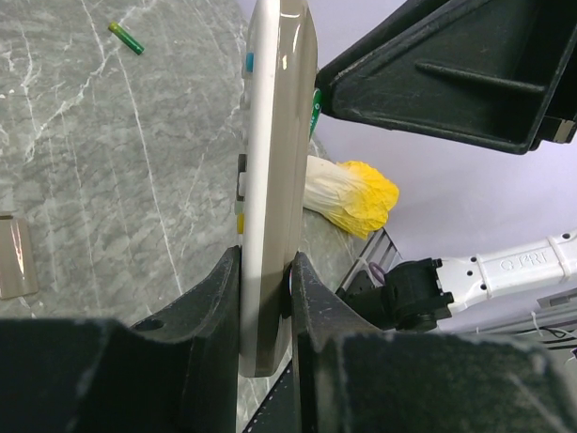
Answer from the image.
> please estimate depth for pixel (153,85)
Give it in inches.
17.5
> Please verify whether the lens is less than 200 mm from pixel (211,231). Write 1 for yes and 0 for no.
0
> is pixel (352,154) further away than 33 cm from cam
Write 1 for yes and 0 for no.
1
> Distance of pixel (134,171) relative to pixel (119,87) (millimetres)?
107
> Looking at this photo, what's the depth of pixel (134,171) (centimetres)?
37.2
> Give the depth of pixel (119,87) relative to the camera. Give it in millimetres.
404
